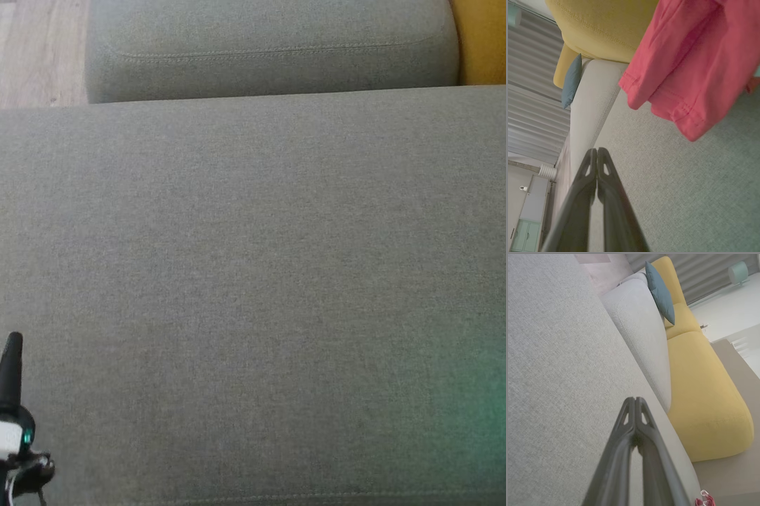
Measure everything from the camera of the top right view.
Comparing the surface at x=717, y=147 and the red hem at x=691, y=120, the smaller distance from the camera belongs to the red hem at x=691, y=120.
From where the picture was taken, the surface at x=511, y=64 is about 3.07 m away.
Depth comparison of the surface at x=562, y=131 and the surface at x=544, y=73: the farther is the surface at x=562, y=131.
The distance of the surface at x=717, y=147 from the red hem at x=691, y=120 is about 0.05 m.
